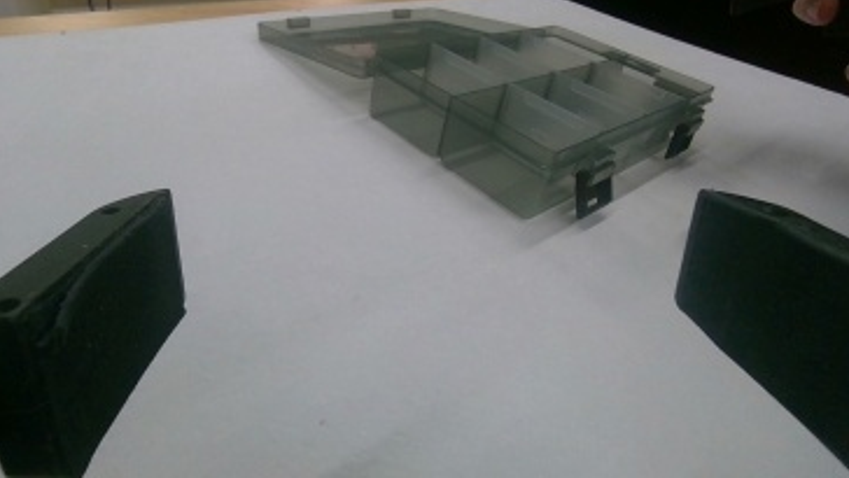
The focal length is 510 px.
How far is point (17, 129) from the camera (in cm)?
25.5
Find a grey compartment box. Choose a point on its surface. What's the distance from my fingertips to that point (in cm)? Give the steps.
Where the fingertips would meet: at (420, 207), depth ≈ 11.2 cm
Grey compartment box: at (537, 110), depth ≈ 27.9 cm
Ahead = object depth − fingertip depth = 27.9 − 11.2 = 16.7 cm
Right of the fingertips ≈ 8.0 cm
Down from the fingertips ≈ -5.0 cm
Straight-line distance = √(ahead² + right² + down²) = √(16.7² + 8.0² + (-5.0)²) = 19.2 cm
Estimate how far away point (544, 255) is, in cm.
23.4
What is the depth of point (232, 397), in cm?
15.5
